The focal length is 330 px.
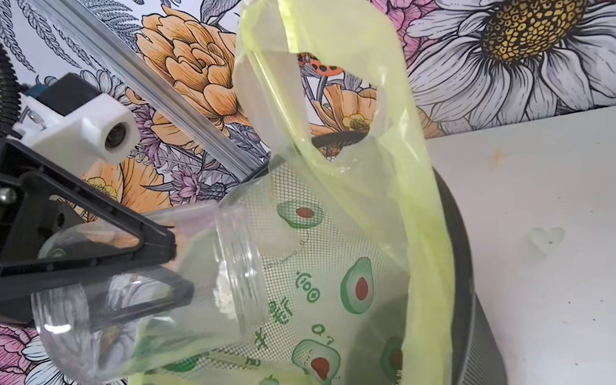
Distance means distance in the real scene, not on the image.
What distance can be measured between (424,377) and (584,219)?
0.358 metres

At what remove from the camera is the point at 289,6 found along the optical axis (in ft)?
0.641

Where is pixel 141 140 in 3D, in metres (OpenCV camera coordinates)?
(-0.318, -0.088, 0.683)

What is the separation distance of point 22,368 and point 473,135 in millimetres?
765

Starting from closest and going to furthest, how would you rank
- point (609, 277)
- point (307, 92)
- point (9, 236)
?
point (9, 236) → point (609, 277) → point (307, 92)

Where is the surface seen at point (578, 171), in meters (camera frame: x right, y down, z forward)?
(0.324, -0.023, 0.377)

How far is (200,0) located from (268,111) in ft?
1.213

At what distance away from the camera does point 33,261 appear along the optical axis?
0.151m

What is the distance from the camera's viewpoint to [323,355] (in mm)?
347

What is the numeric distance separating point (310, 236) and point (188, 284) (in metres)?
0.151

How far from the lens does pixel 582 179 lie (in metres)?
0.370

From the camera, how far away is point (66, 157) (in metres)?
0.234

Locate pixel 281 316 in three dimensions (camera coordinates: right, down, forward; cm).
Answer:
(-2.7, 12.0, 33.0)

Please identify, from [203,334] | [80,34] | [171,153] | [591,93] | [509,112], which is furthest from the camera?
[171,153]

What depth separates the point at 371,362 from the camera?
365 millimetres

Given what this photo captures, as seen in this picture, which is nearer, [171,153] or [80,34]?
[80,34]

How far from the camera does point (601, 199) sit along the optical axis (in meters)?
0.347

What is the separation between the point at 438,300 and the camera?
12.9 centimetres

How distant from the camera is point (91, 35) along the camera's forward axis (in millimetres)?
630

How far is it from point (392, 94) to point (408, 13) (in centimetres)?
31.9

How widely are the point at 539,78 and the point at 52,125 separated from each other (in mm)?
498

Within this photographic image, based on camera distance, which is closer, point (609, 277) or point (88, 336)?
point (88, 336)

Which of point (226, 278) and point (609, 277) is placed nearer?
point (226, 278)
